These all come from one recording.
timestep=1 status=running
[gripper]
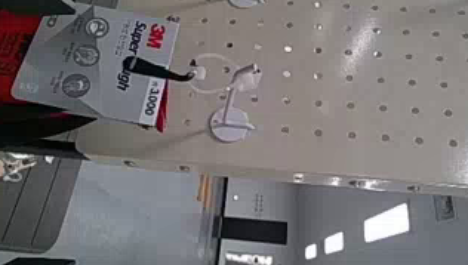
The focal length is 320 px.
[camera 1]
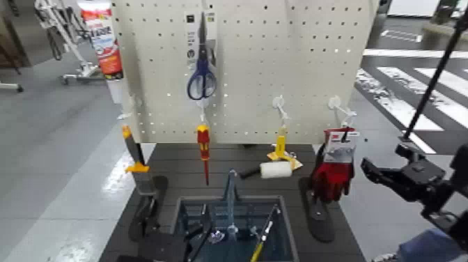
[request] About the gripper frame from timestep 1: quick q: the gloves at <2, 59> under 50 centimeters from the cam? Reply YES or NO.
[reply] YES.
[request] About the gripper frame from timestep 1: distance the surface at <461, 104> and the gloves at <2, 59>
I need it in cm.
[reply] 35.8
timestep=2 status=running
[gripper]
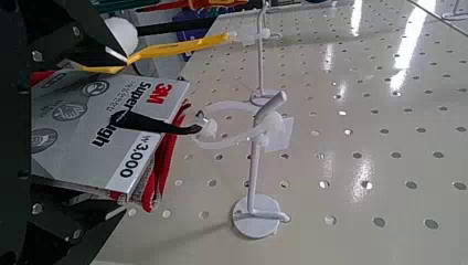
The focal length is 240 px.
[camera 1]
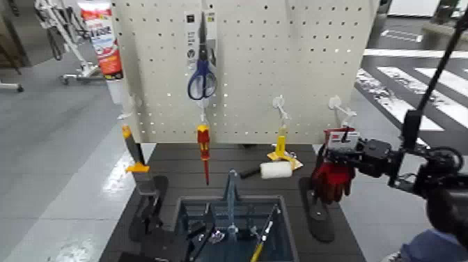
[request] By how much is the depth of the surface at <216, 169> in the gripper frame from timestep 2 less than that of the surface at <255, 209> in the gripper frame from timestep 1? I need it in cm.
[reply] 284.8
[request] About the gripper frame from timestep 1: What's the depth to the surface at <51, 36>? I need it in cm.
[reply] 20.0
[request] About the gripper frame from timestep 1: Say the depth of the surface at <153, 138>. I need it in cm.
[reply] 28.4
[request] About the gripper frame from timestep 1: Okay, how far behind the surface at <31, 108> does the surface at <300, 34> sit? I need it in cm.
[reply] 12.6
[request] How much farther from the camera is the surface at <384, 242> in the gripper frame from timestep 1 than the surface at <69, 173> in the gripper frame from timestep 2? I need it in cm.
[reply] 240.1
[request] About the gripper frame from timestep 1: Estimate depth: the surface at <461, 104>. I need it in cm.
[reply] 28.4
